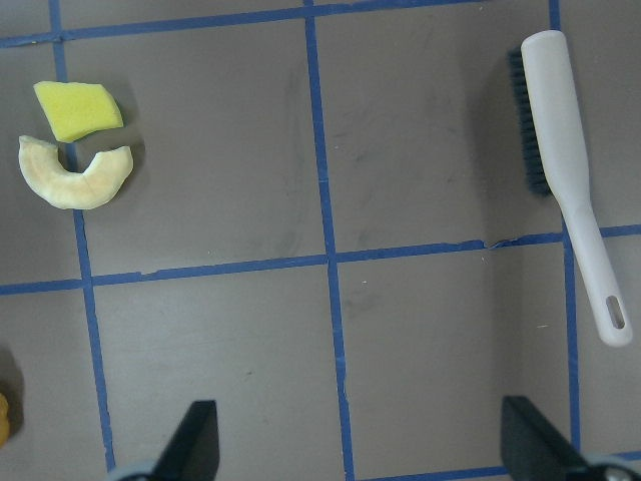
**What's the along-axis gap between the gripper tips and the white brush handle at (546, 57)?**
25.4 cm along the approach axis.

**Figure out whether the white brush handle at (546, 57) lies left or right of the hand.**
Right.

